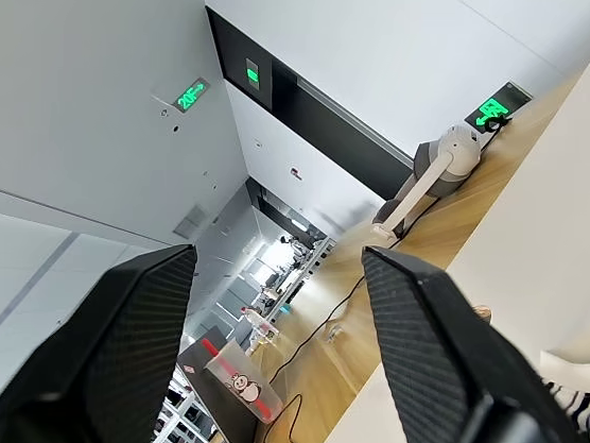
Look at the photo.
Roughly how far is point column 363, row 337 from point column 131, row 309 in the actual scene? Answer in inches. Format: JSON Answer: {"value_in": 21.9}
How far back from the lens is point column 181, row 258? Answer in inches. Format: JSON Answer: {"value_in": 3.5}
Say the depth of point column 486, row 64. Answer in inches. Format: JSON Answer: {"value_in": 47.1}
please estimate depth for point column 128, row 282
Answer in inches. Format: JSON Answer: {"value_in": 2.7}
how far point column 486, row 64 from point column 128, row 282
Answer in inches. Format: JSON Answer: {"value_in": 57.2}
